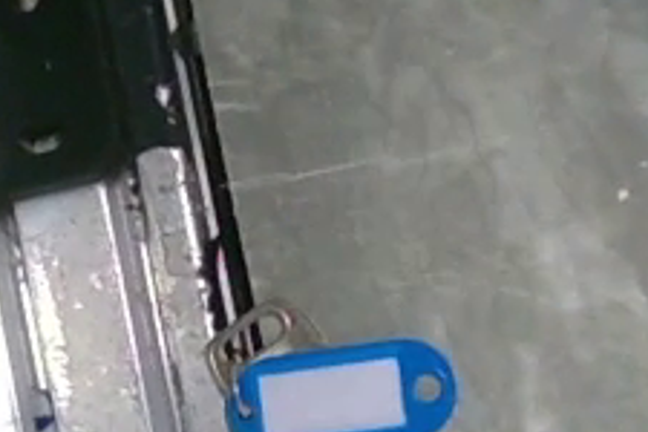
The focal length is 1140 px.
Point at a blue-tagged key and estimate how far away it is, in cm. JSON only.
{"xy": [312, 404], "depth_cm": 24.3}
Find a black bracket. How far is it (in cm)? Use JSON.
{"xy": [24, 38], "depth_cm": 24.2}
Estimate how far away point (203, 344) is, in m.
0.248
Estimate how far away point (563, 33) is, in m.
0.236
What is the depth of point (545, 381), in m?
0.239
